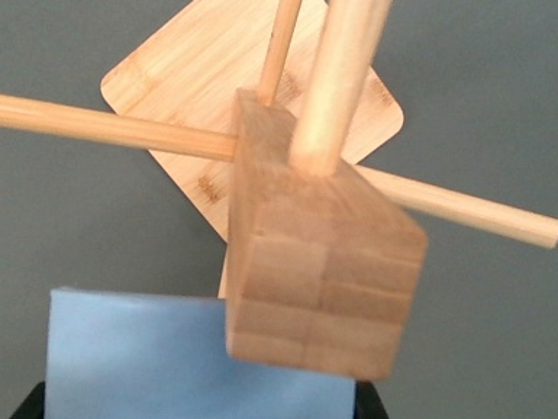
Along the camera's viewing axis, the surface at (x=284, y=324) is 8 centimetres out.
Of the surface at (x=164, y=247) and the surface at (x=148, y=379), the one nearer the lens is the surface at (x=148, y=379).
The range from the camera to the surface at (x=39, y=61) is 39 centimetres.
